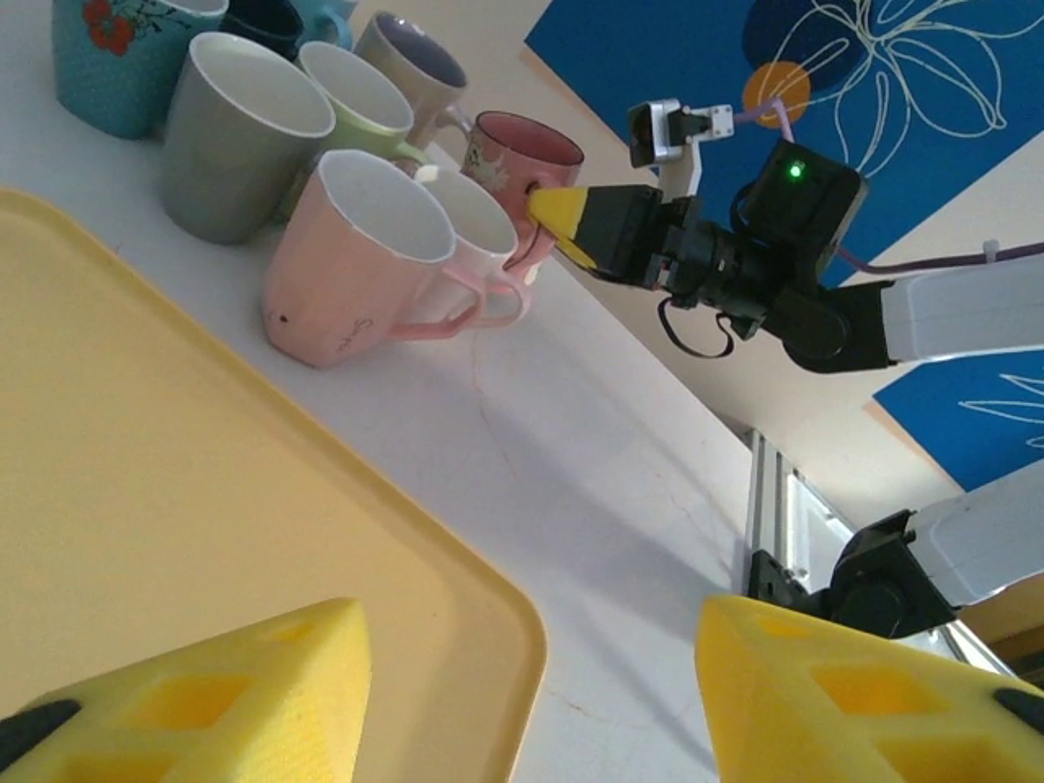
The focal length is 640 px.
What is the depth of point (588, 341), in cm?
63.6
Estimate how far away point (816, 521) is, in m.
0.724
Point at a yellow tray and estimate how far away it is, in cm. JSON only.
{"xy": [180, 506], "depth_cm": 29.1}
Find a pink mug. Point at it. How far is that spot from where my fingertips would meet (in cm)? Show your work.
Where the fingertips would meet: pixel (533, 629), depth ≈ 9.4 cm
Pink mug: pixel (367, 240), depth ≈ 31.5 cm
Ahead = object depth - fingertip depth = 31.5 - 9.4 = 22.1 cm
Right of the fingertips ≈ -7.8 cm
Down from the fingertips ≈ -10.9 cm
Straight-line distance = √(ahead² + right² + down²) = √(22.1² + (-7.8)² + (-10.9)²) = 25.8 cm
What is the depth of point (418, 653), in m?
0.322
